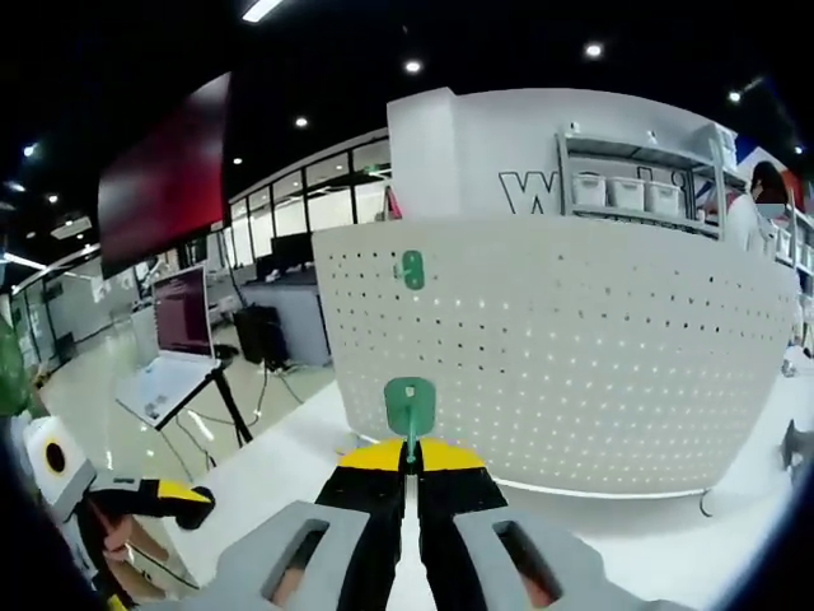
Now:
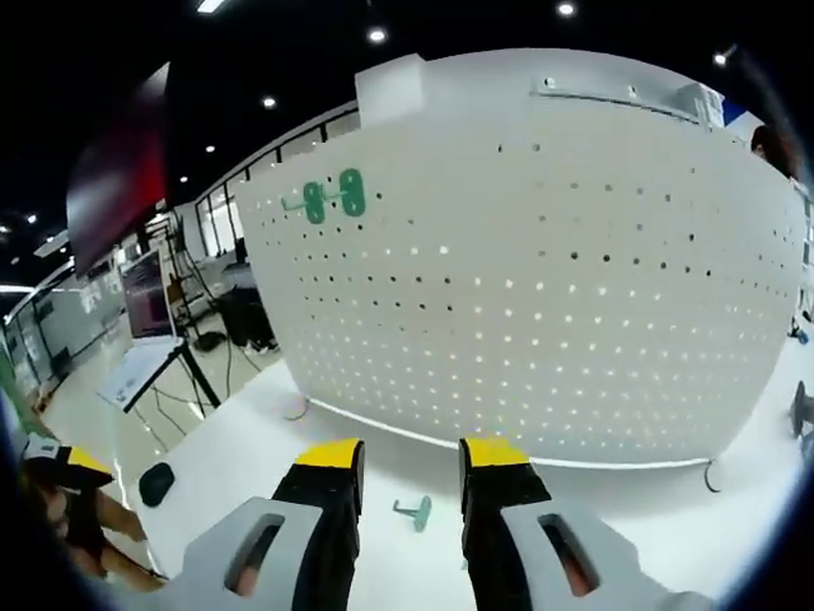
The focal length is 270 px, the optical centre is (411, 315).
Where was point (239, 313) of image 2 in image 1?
[255, 330]
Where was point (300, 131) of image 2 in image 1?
[328, 154]
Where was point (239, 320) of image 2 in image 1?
[255, 337]
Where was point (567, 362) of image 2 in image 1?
[589, 398]
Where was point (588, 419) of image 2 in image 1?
[602, 445]
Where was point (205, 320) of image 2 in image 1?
[217, 331]
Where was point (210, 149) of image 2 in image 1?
[237, 161]
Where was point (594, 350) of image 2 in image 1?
[611, 389]
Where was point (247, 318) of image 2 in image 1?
[263, 337]
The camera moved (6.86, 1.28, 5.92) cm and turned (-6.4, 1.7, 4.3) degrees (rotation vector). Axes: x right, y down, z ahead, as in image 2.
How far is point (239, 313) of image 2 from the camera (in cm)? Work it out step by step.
Match in image 1: (255, 330)
Lens distortion: too large to triangulate
Depth by eye ≈ 209.9 cm
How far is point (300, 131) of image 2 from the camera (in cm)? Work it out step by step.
Match in image 1: (328, 154)
Lens distortion: too large to triangulate
Depth by eye ≈ 320.1 cm
